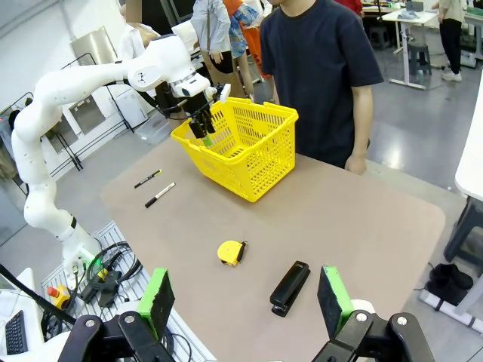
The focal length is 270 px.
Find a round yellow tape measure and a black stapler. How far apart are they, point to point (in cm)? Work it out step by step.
Round yellow tape measure: at (230, 250), depth ≈ 65.2 cm
Black stapler: at (284, 296), depth ≈ 49.9 cm
Offset across the image ≈ 12.4 cm
Depth offset = 65.2 - 49.9 = 15.3 cm
Total distance = sqrt(offset across the image^2 + depth offset^2) = sqrt(12.4^2 + 15.3^2) = 19.7 cm
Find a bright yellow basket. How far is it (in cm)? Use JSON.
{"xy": [250, 156], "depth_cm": 65.8}
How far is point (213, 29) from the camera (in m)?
1.952
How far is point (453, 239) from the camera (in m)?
1.190
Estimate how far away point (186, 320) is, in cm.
56.3
